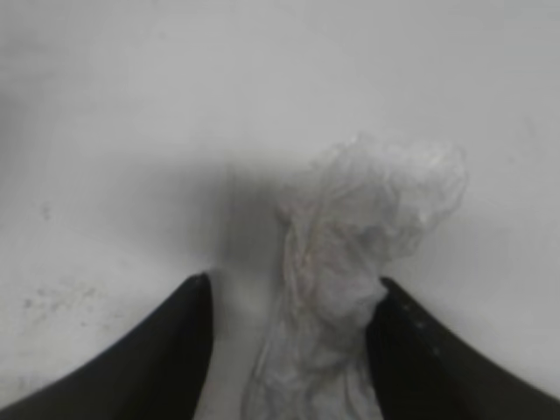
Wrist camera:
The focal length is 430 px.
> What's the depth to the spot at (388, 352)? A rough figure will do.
10 cm, roughly.
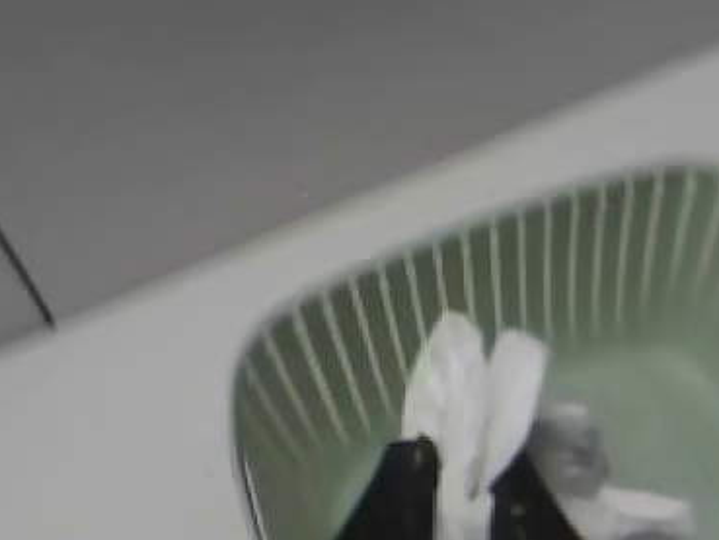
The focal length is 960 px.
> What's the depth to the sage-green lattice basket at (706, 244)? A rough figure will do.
44 cm, roughly.
